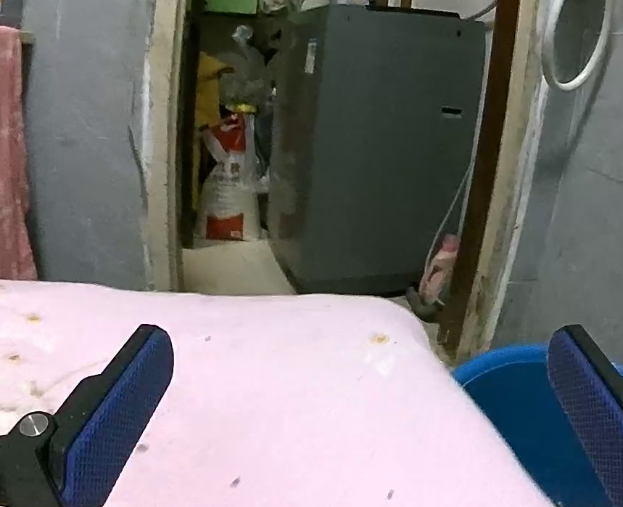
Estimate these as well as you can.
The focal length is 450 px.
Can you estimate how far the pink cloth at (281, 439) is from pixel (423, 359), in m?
0.126 m

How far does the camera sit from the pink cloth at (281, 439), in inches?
9.3 in

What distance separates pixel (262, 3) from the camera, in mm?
1626 mm

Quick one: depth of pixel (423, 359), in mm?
311 mm

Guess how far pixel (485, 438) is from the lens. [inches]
9.2 in

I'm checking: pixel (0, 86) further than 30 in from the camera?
No

